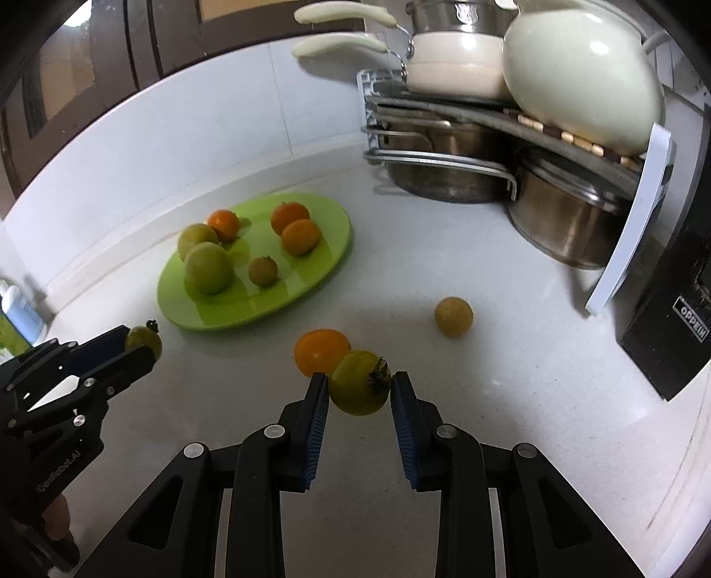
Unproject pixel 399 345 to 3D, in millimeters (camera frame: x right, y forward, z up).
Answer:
(28, 188, -28)

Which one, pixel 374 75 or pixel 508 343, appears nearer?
pixel 508 343

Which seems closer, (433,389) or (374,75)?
(433,389)

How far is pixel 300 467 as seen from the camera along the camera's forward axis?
6.7 centimetres

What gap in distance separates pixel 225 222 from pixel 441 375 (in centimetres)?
27.6

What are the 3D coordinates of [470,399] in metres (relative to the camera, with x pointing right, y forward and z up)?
(0.069, 0.154, -0.059)

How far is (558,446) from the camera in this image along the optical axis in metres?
0.120

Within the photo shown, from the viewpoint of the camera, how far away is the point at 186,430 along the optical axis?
0.502ft

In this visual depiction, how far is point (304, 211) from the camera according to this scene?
0.884 ft

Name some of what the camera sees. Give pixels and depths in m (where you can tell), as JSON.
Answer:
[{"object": "small yellow-brown fruit", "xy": [453, 317], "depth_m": 0.174}, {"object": "orange", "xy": [320, 351], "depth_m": 0.160}, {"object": "black appliance", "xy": [675, 311]}, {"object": "plate", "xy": [329, 262], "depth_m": 0.227}]

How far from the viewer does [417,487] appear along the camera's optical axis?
0.065m

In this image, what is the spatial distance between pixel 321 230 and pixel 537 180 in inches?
8.90

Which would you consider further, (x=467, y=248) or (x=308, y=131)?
(x=308, y=131)

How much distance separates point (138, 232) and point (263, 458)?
1.497ft

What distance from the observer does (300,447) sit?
0.236ft

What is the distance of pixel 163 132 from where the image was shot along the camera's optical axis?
0.860 ft

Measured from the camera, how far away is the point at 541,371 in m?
0.157

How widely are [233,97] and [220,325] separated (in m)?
0.338
